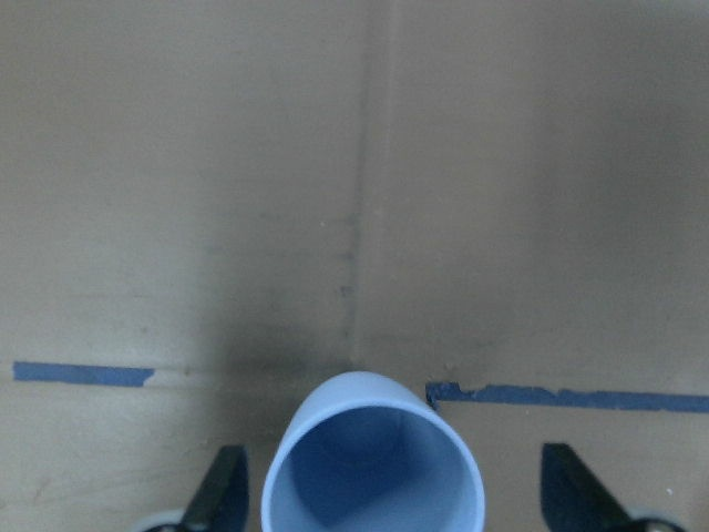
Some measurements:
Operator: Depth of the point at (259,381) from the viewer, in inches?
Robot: around 11.0 in
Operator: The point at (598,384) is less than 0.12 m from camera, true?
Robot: no
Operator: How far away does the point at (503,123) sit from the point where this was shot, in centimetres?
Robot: around 28.5 cm
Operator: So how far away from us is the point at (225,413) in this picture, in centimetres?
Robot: around 27.9 cm
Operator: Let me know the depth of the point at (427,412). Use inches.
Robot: around 6.9 in
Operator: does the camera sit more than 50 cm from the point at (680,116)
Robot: no
